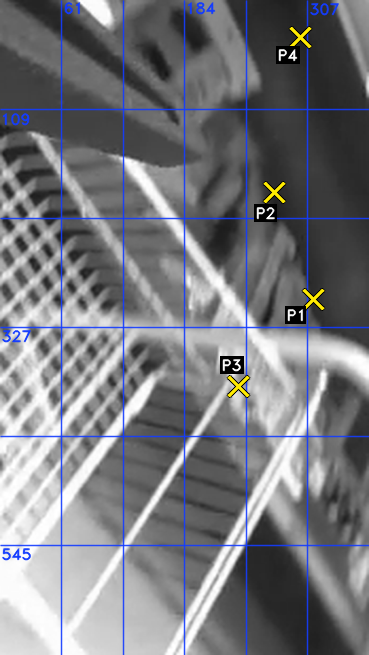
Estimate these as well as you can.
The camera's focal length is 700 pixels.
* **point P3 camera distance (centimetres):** 104.1
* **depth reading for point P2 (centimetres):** 112.8
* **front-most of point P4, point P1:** point P4
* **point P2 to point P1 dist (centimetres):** 22.6
